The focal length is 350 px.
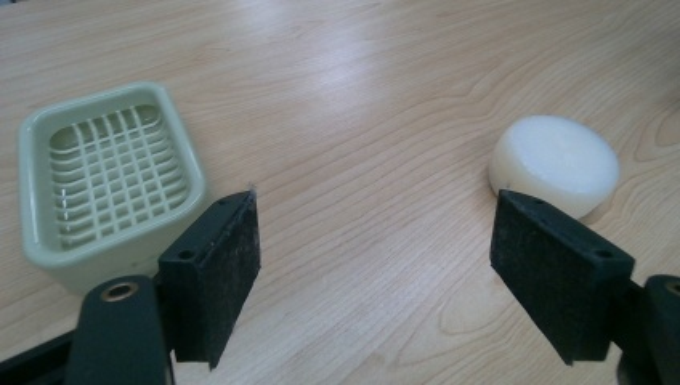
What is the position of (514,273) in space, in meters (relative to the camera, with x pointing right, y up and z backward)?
(0.045, -0.021, -0.090)

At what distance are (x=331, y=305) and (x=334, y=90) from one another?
0.566 ft

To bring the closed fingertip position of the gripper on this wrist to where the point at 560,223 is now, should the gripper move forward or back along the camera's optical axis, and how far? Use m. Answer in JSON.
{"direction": "back", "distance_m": 0.035}

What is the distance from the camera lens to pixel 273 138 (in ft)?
0.807

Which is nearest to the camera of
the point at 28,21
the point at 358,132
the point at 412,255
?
the point at 412,255

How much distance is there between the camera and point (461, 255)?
195 mm

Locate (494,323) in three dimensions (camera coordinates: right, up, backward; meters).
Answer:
(0.077, -0.065, -0.173)

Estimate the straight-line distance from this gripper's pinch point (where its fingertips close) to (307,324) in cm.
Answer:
8.5

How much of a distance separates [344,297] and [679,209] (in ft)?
0.719

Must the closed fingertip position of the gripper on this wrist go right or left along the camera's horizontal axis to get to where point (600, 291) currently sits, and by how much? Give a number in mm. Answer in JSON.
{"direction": "right", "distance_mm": 40}

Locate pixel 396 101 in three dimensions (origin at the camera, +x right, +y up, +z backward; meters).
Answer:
(0.044, 0.071, -0.273)

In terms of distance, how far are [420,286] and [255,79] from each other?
208mm

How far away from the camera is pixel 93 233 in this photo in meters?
0.179

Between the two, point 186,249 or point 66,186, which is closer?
point 186,249

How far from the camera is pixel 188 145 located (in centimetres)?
19.7

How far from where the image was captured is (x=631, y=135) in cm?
25.7

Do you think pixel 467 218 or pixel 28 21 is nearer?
pixel 467 218

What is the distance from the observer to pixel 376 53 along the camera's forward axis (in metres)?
0.312

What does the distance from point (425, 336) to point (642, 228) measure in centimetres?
15.4

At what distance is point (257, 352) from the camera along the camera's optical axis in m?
0.163

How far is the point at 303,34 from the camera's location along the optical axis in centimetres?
32.8

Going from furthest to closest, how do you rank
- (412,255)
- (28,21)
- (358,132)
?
(28,21) > (358,132) > (412,255)

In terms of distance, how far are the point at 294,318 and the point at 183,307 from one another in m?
0.113

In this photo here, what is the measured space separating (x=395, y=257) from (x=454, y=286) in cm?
3.4

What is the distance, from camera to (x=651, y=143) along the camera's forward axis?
252mm

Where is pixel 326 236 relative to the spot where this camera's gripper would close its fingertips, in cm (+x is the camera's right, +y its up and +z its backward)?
(-1.8, -1.8, -8.7)

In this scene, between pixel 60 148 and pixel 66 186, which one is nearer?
pixel 66 186
